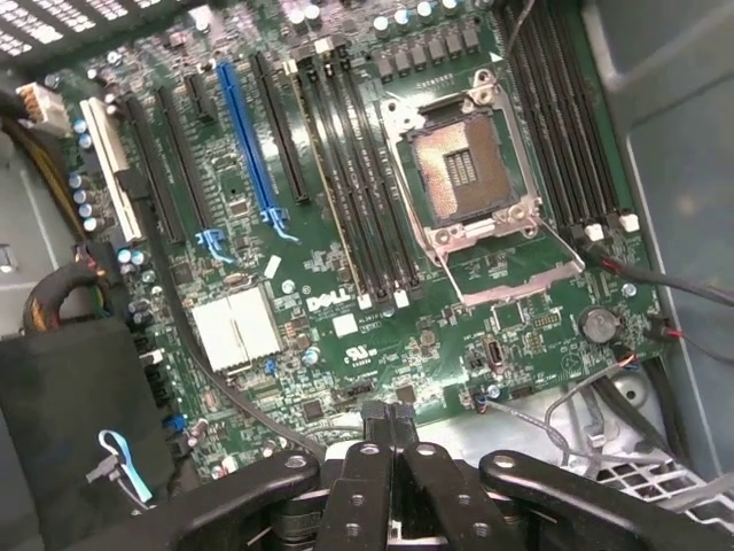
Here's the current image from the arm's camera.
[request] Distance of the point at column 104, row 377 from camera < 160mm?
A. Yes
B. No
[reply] B
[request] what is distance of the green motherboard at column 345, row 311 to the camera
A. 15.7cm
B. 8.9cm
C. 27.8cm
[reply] C
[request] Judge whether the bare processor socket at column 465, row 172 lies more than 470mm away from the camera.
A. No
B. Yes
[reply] A
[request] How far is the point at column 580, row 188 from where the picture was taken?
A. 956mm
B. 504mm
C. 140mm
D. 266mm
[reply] D
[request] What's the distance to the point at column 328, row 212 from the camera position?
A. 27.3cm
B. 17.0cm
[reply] A
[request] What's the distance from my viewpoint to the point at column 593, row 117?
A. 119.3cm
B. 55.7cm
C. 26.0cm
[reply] C
